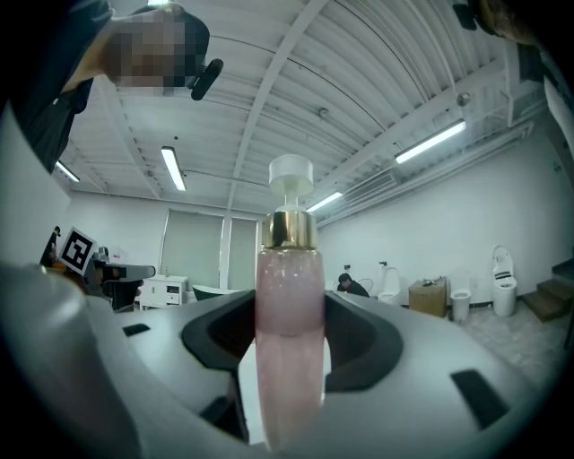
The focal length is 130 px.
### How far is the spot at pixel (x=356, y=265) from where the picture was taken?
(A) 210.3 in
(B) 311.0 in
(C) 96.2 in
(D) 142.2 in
(D)

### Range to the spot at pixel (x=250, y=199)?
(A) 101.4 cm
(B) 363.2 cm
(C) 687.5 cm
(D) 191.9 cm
(B)

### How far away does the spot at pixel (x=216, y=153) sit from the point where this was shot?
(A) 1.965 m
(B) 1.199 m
(A)

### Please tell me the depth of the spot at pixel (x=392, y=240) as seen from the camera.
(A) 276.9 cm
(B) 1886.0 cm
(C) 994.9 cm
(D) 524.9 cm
(A)

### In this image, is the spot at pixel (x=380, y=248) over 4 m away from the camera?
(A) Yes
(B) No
(B)

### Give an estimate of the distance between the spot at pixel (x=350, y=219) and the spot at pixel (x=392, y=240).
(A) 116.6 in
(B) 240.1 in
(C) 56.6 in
(C)

